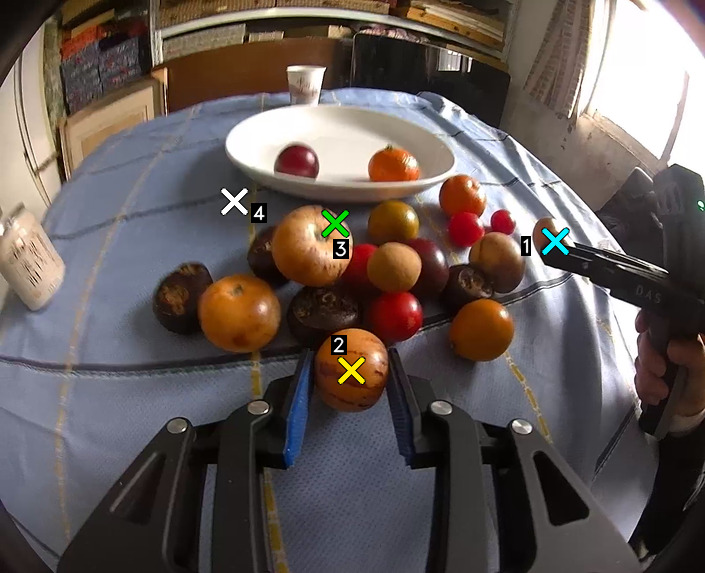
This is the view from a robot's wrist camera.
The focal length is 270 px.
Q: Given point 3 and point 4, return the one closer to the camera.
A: point 3
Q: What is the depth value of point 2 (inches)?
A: roughly 3.9 in
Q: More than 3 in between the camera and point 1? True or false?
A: true
